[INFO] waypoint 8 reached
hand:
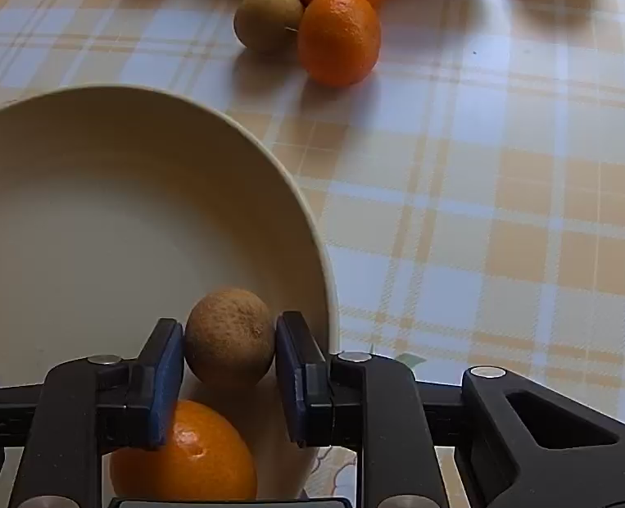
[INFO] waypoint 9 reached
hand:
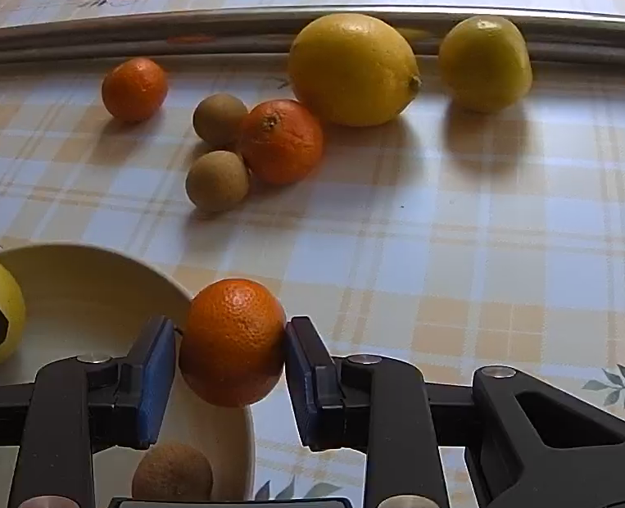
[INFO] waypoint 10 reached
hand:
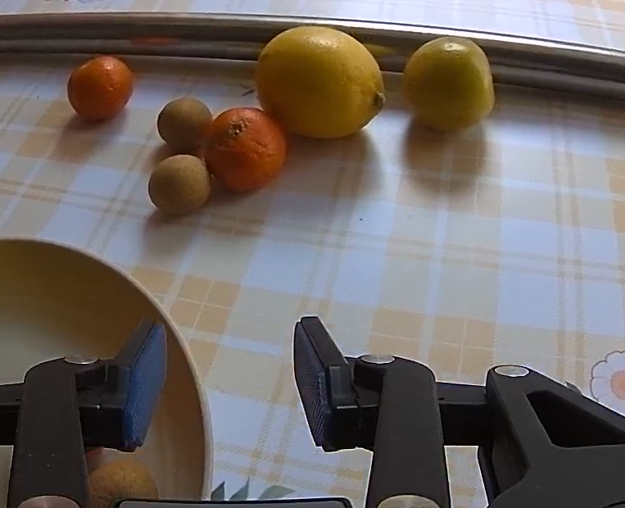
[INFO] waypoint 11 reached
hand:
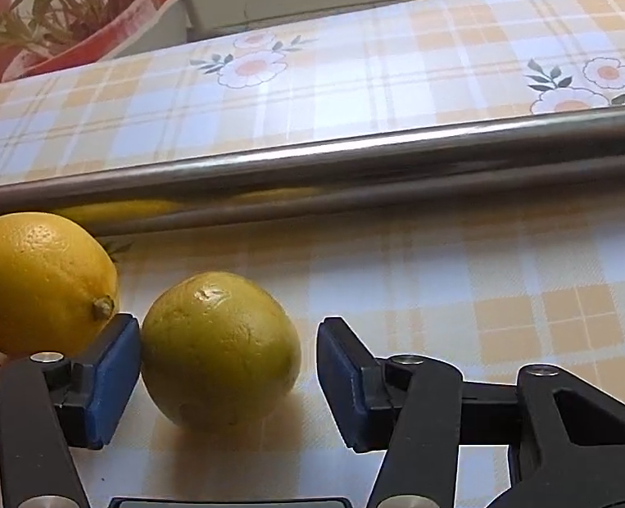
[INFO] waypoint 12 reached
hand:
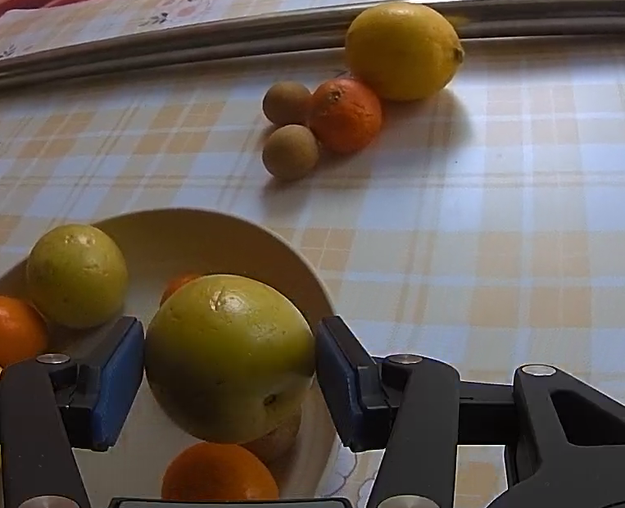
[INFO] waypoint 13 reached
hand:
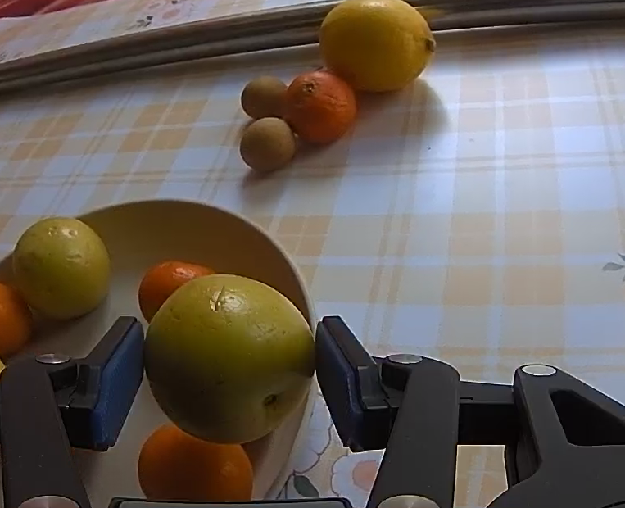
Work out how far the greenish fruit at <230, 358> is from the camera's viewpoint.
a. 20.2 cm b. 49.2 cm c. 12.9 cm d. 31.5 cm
c

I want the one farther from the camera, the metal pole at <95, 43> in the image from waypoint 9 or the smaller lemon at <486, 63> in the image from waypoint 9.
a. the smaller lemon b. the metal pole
b

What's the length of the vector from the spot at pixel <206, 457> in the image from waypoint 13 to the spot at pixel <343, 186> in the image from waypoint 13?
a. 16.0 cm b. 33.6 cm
a

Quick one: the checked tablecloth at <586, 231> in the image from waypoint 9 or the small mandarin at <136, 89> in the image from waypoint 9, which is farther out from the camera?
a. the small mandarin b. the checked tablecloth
a

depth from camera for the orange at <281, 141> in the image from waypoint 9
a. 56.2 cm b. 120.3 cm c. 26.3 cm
c

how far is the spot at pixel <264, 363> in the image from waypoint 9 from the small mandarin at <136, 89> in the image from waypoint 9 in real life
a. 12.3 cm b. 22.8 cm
b

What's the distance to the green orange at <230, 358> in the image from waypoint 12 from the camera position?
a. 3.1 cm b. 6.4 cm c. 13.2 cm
c

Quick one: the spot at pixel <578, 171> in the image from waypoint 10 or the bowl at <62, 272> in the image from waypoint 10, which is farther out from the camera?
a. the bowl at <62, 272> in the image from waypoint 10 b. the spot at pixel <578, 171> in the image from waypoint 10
b

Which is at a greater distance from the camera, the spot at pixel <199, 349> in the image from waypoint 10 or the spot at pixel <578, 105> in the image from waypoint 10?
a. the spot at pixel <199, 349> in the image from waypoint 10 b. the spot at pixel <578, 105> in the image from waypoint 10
b

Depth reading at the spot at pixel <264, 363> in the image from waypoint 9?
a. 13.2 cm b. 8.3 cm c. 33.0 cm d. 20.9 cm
a

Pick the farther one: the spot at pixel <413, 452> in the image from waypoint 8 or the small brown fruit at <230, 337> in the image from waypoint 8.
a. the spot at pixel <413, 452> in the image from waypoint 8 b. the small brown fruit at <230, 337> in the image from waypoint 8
b

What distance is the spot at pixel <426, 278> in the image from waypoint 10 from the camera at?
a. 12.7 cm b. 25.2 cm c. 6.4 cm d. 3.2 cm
b

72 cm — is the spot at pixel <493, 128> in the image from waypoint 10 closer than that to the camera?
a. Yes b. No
a

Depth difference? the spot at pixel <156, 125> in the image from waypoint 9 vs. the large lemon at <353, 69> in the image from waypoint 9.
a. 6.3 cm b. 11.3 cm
a

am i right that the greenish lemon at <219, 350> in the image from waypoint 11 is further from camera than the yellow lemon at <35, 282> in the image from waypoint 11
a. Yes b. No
b

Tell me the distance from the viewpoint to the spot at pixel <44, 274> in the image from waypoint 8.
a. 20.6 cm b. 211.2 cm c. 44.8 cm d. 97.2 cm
a

